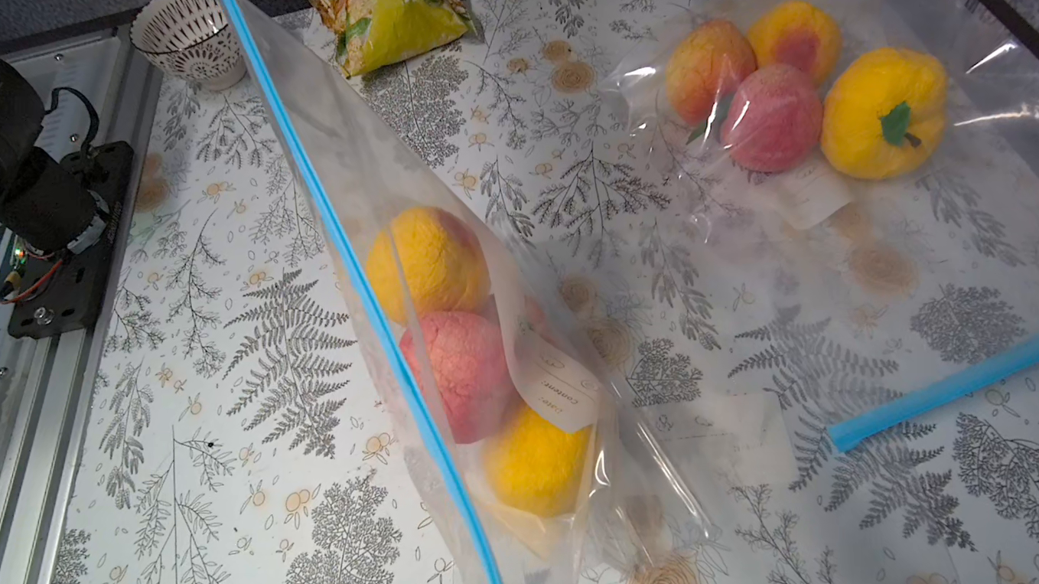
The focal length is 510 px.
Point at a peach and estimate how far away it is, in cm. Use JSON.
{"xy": [710, 63], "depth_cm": 37.4}
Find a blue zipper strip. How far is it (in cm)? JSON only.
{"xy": [848, 433], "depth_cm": 29.2}
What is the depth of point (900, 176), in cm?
36.0
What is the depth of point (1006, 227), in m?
0.348
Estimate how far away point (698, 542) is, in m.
0.290
